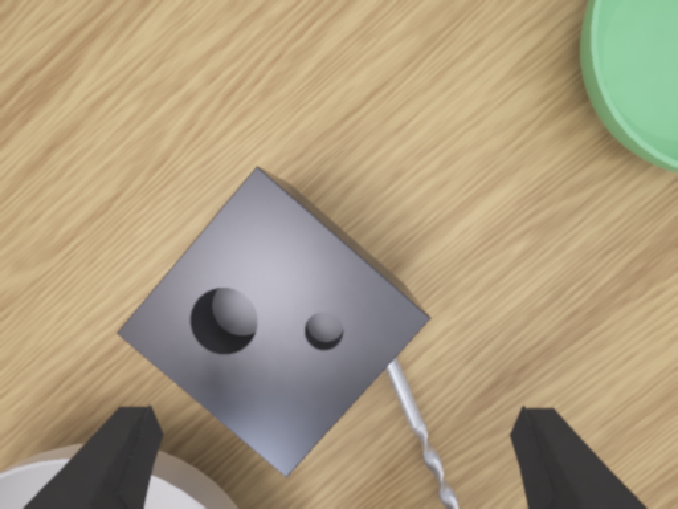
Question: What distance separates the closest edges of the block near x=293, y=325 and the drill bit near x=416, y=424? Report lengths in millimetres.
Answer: around 10 millimeters

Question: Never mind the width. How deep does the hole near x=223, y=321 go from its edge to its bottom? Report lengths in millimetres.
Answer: around 24 millimeters

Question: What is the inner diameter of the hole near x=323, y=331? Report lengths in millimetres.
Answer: around 12 millimeters

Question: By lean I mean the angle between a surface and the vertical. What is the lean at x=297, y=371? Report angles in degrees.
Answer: around 90°

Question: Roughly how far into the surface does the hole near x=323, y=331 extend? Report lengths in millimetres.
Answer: around 10 millimeters

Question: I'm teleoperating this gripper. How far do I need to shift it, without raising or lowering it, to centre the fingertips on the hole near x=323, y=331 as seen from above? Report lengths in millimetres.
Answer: around 16 millimeters

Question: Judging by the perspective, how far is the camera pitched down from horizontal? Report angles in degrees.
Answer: around 85°

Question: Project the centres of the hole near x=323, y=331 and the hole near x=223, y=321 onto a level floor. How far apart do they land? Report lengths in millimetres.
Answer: around 31 millimeters

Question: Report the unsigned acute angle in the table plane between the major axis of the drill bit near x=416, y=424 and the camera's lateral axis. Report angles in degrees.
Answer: around 67°

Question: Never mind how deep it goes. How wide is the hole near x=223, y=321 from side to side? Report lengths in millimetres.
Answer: around 21 millimeters

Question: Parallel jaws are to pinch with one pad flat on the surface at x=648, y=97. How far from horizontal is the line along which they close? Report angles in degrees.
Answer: around 90°

